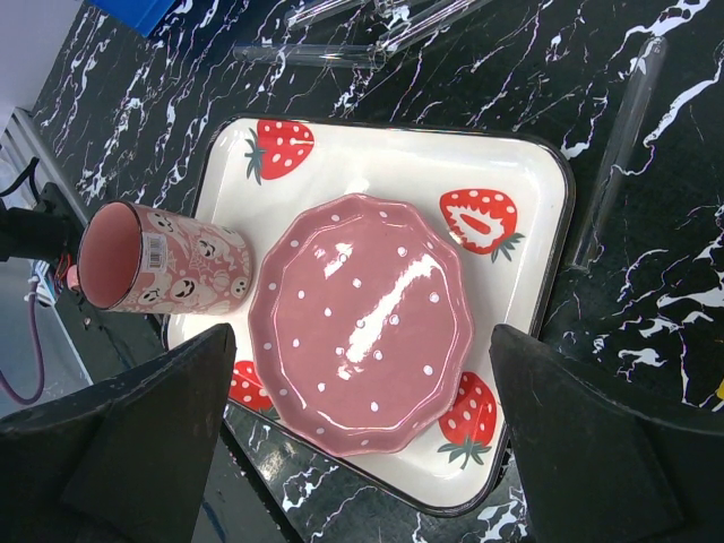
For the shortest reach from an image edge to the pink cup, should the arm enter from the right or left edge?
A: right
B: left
B: left

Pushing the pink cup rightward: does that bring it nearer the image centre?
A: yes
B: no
A: yes

